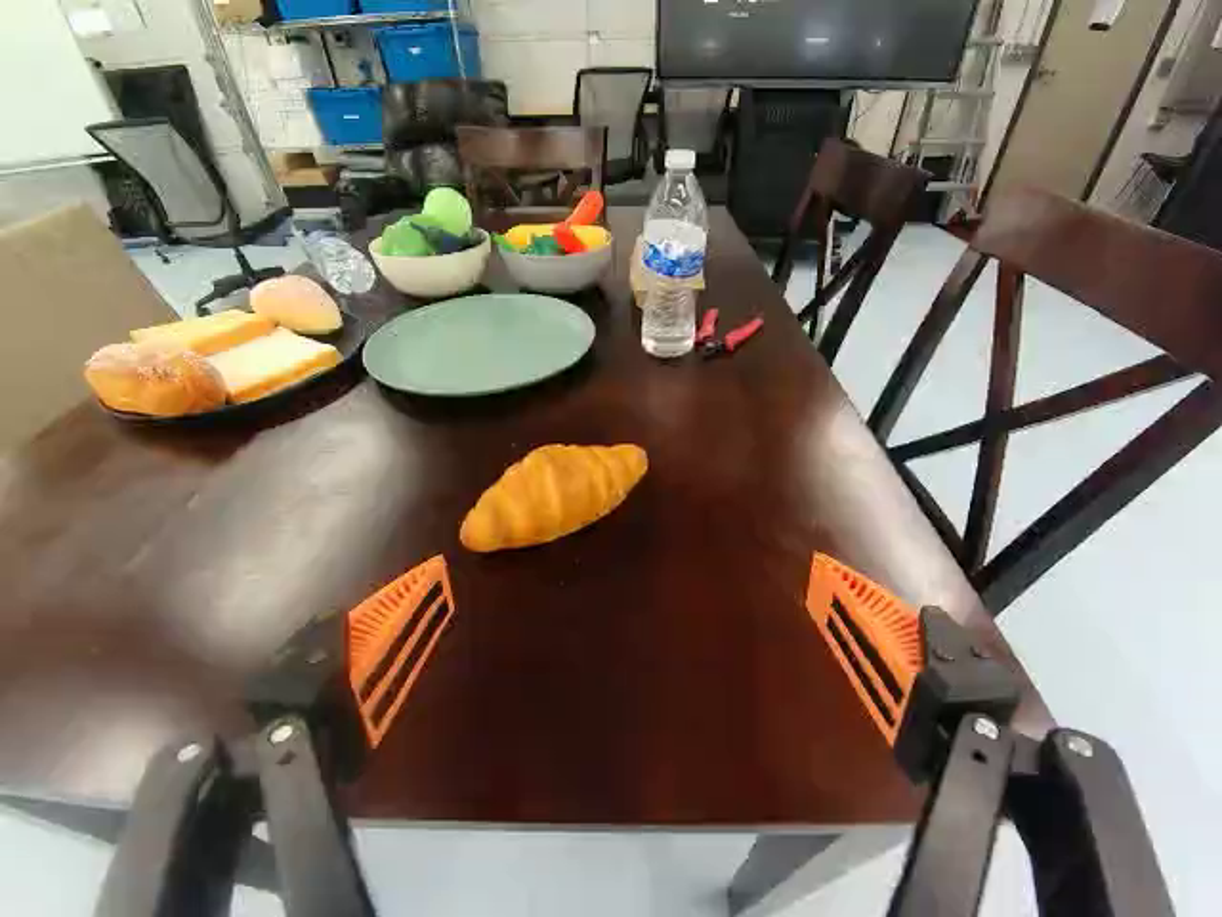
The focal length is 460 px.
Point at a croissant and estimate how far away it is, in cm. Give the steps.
Position in the image: (562, 488)
Opposite edges: (461, 531), (643, 451)
Apparent size = √((643 − 461)² + (531 − 451)²) = 199 px
Actual size ≈ 13.8 cm
Distance = focal length × actual size ÷ apparent size = 460 × 13.8 ÷ 199 = 31.9 cm
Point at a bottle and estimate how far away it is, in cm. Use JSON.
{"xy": [676, 218], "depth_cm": 42.3}
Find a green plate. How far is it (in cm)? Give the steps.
Position in the image: (499, 342)
Opposite edges: (365, 344), (590, 344)
Apparent size = 590 − 365 = 225 px
Actual size ≈ 24.6 cm
Distance = focal length × actual size ÷ apparent size = 460 × 24.6 ÷ 225 = 50.3 cm
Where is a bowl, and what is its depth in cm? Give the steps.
Position in the image: (430, 276)
Opposite edges: (381, 271), (485, 261)
Apparent size = √((485 − 381)² + (271 − 261)²) = 104 px
Actual size ≈ 13.6 cm
Distance = focal length × actual size ÷ apparent size = 460 × 13.6 ÷ 104 = 60.2 cm
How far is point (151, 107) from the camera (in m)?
3.119
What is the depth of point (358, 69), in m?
3.122
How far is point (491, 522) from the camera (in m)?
0.288
